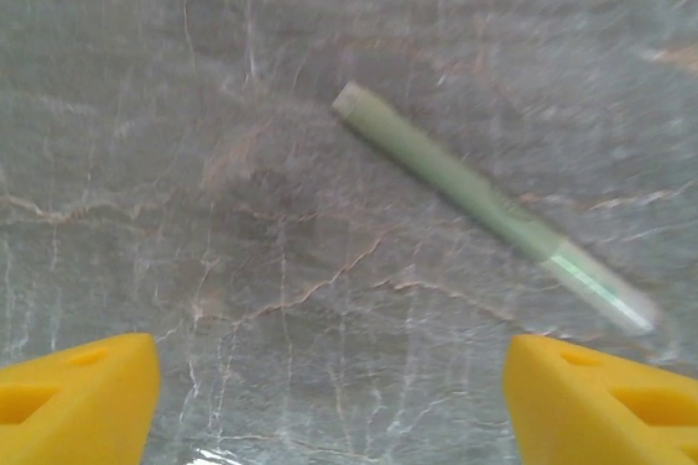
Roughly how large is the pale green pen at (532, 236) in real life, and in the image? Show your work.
Real span ≈ 13.0 cm
Endpoints: (339, 93), (655, 328)
Span in the image = √((655 − 339)² + (328 − 93)²) = 394 px
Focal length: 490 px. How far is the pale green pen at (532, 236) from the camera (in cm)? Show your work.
Depth = focal length × real span ÷ span in the image = 490 × 13.0 ÷ 394 = 16.2 cm
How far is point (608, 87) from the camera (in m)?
0.164
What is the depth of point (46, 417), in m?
0.062
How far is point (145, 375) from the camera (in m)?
0.089
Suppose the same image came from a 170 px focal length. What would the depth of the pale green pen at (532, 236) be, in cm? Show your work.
Depth = focal length × real span ÷ span in the image = 170 × 13.0 ÷ 394 = 5.6 cm
